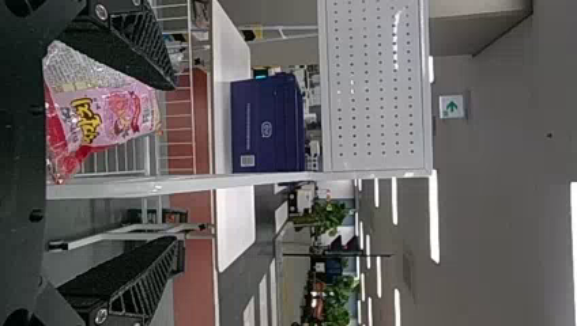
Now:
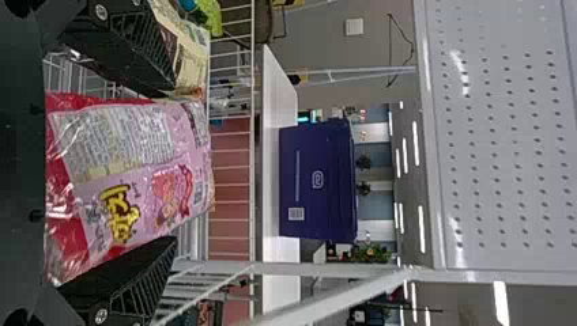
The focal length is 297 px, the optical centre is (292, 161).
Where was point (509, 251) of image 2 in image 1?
[373, 158]
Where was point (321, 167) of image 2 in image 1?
[270, 118]
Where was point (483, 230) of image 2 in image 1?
[357, 143]
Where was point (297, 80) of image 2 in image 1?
[252, 36]
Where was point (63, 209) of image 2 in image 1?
[47, 109]
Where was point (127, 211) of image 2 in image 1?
[91, 117]
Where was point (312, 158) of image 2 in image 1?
[261, 109]
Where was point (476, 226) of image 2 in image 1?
[352, 141]
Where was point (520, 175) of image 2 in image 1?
[383, 105]
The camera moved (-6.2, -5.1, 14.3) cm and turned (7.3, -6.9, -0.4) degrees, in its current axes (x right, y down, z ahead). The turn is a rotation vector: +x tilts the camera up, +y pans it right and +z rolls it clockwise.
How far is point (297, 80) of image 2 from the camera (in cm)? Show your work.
Match in image 1: (252, 36)
Lens distortion: small
Corrected for the turn = (252, 36) rotated by (-7.3, 6.9, 0.4) degrees = (290, 79)
Disparity in x = 290 - 297 = -7 px, too small to triangulate
Depth ≈ 226.9 cm
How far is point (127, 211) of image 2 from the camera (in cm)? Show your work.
Match in image 1: (91, 117)
Lens distortion: small
Corrected for the turn = (91, 117) rotated by (-7.3, 6.9, 0.4) degrees = (141, 156)
Disparity in y = 156 - 211 = -55 px
Pixels from centre = 156 - 161 = -5 px
Depth = (focal length × move down - pixels from centre × move ahead) / disparity = (297 × (-5.1) - (-5) × 14.3) / (-55) = (-1514.7 - (-71.5)) / (-55) = -1443.2 / (-55) = 26.2 cm
